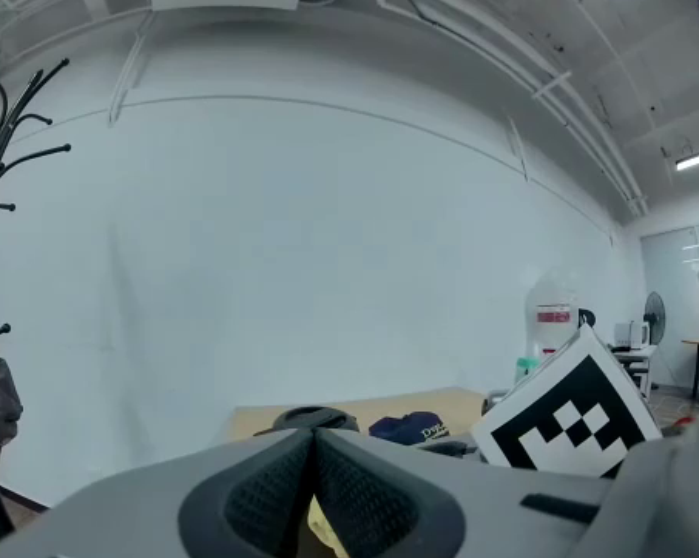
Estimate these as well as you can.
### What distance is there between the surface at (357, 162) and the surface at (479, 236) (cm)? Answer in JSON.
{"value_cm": 81.6}

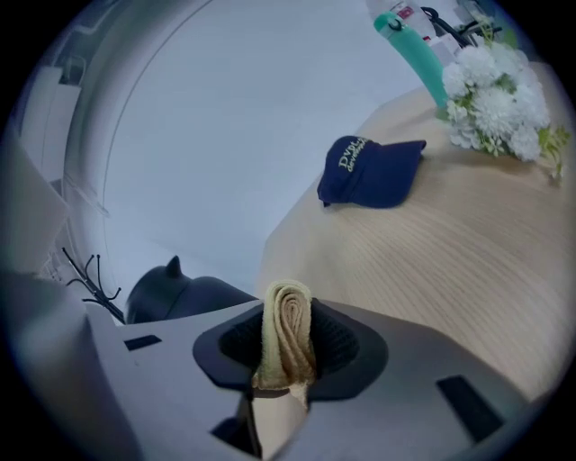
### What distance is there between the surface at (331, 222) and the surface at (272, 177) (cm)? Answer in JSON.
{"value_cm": 51.4}

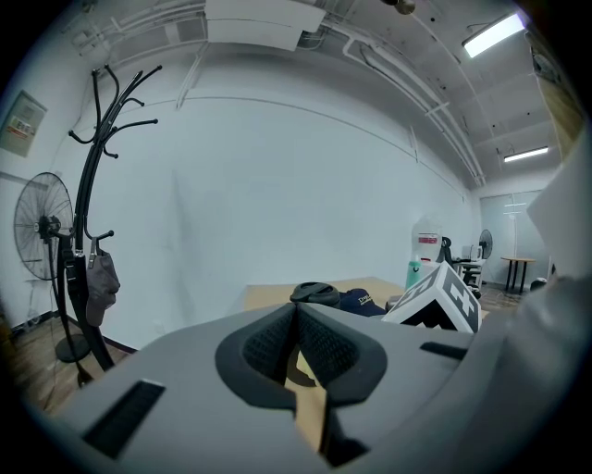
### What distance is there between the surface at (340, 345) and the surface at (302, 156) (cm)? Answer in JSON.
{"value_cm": 115.7}

